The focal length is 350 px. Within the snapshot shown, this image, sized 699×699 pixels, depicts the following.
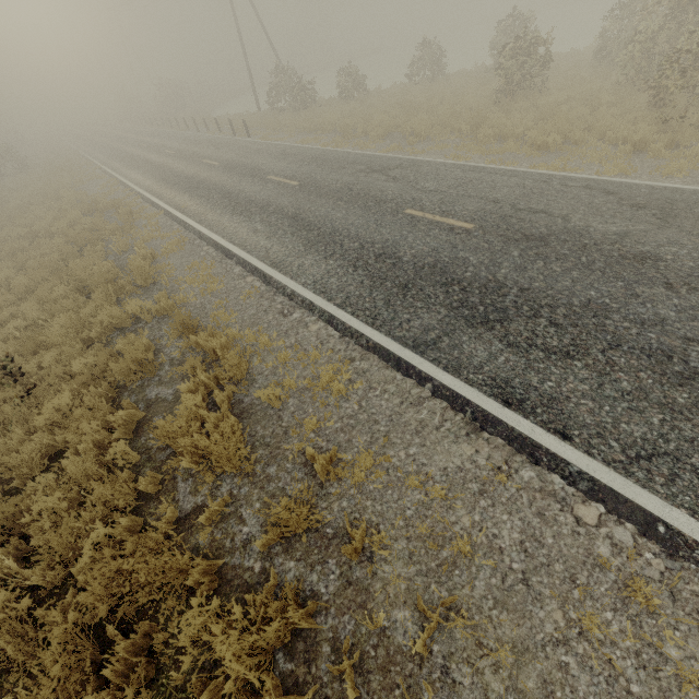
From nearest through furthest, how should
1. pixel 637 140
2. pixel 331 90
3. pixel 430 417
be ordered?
pixel 430 417
pixel 637 140
pixel 331 90

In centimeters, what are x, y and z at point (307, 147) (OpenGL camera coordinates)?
(-197, 943, -1636)

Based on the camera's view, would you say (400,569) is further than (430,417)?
No

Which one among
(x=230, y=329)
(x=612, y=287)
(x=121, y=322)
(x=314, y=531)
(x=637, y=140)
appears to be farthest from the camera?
(x=637, y=140)

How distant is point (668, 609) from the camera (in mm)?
2832

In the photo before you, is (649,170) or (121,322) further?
(649,170)

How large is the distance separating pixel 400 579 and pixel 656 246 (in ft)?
21.6

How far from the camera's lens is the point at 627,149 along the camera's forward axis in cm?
926

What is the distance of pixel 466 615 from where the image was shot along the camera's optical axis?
2998 mm

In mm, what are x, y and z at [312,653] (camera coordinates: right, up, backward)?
(-322, -2676, -3074)

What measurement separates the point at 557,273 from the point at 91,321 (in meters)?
9.56

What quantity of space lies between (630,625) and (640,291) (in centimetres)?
435

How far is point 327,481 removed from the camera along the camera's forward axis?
13.8 ft

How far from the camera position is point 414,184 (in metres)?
10.1

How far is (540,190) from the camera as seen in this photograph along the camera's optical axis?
829 centimetres

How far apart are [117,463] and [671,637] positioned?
21.5 ft

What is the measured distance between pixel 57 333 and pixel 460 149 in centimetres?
1314

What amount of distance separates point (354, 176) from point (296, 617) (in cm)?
1182

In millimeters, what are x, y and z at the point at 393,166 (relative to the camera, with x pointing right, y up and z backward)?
(1487, 6150, -11750)

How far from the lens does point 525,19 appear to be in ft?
62.4

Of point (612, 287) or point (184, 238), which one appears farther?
point (184, 238)

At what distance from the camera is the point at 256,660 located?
291 cm
